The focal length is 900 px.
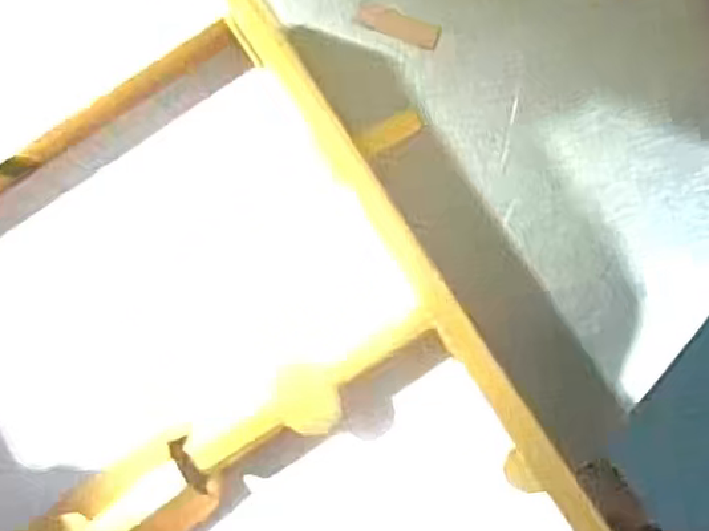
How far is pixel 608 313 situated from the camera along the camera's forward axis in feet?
1.757

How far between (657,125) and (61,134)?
13.29 inches

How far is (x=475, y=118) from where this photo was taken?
1.749 ft

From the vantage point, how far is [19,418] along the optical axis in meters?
0.514

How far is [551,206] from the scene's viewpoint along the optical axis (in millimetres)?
532

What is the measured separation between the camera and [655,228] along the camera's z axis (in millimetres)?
529

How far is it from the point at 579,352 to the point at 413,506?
5.38 inches

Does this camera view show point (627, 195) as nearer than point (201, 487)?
No

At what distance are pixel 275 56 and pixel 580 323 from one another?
0.784ft

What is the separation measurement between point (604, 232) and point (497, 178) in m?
0.072

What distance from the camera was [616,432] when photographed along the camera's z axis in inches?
21.15

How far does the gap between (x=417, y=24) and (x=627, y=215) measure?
0.170 metres

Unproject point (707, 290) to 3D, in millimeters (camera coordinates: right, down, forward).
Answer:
(210, 15, 528)

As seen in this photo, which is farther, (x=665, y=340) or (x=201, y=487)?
(x=665, y=340)

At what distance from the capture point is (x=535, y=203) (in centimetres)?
53.3

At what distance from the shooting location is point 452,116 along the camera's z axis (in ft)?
1.752

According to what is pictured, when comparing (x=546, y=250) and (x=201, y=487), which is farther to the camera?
(x=546, y=250)

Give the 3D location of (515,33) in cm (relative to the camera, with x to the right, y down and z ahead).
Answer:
(9.9, -14.3, 54.5)

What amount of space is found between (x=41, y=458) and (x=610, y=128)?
14.70 inches

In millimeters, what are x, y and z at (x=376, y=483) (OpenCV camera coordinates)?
(12, 117, 492)

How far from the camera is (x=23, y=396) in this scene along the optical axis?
516 millimetres
